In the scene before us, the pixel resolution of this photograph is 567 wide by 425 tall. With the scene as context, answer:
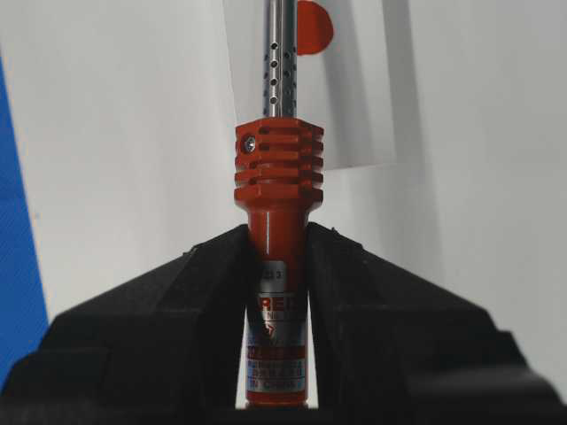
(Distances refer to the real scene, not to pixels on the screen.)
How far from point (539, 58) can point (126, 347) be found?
20.2 cm

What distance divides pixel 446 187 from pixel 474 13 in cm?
6.6

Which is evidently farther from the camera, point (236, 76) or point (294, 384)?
point (236, 76)

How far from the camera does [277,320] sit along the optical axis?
0.15 m

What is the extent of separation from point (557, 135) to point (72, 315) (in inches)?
7.88

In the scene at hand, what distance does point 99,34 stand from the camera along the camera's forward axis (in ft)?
0.71

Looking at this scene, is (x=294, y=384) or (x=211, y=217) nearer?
(x=294, y=384)

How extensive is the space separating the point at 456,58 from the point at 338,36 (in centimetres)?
4.9

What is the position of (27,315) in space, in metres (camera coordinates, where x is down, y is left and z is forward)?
(0.039, 0.103, 0.235)

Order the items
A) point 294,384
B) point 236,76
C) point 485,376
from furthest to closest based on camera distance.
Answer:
point 236,76 → point 294,384 → point 485,376

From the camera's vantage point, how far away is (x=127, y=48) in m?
0.22

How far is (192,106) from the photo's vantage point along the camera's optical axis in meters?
0.22

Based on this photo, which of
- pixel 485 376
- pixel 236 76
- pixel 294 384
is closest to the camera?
pixel 485 376

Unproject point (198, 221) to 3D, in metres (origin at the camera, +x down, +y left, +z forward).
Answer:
(0.000, 0.032, 0.225)

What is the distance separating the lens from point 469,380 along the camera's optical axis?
7.0 centimetres

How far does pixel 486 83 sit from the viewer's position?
21.9 cm

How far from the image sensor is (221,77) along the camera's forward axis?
219 millimetres

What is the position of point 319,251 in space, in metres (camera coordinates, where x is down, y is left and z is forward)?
(0.007, -0.009, 0.127)

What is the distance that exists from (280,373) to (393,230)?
3.85 inches

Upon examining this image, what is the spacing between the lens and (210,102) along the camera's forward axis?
0.22 meters

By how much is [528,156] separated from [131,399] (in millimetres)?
197

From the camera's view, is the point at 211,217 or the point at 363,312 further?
the point at 211,217

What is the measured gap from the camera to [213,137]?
0.22 m
